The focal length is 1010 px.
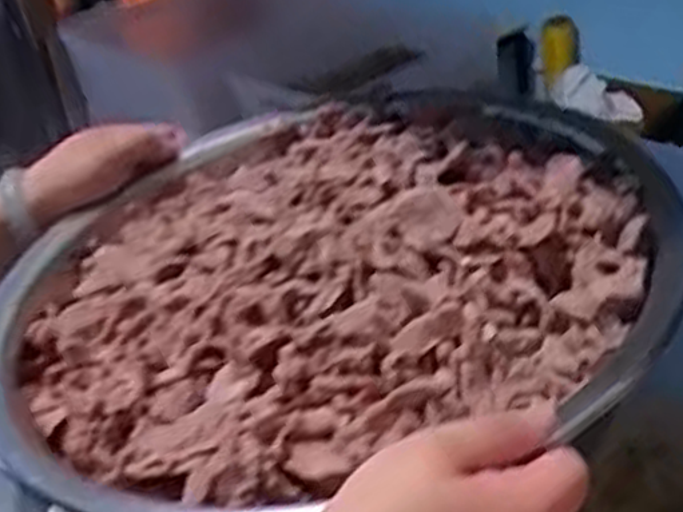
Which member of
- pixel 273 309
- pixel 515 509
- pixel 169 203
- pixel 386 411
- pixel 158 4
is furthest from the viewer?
pixel 158 4

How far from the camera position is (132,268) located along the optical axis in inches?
23.81

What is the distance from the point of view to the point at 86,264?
622mm

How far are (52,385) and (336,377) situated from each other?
0.514 feet

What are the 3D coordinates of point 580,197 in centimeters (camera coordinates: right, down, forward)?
(13.2, -3.3, 55.2)

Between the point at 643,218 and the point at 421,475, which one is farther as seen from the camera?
the point at 643,218

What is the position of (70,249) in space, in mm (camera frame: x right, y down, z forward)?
(-159, -4, 624)

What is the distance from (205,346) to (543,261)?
0.179m

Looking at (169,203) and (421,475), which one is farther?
(169,203)

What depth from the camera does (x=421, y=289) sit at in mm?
494

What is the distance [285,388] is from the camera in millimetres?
479

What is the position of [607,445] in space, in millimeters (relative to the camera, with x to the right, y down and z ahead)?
(233, 167, 866)

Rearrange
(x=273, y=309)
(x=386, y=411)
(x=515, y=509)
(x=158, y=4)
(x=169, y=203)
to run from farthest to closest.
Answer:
(x=158, y=4)
(x=169, y=203)
(x=273, y=309)
(x=386, y=411)
(x=515, y=509)

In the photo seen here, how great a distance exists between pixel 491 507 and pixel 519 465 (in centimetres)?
2.8

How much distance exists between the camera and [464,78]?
0.948 meters

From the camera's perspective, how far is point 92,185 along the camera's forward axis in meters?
0.646

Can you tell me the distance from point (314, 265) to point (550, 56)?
90.67 inches

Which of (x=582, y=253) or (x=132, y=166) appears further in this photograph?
(x=132, y=166)

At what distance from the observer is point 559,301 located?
502mm

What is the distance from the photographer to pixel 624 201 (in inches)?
21.72

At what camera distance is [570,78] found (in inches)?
100.17

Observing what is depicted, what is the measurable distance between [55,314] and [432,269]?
0.735 ft

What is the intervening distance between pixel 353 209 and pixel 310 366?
0.100 m
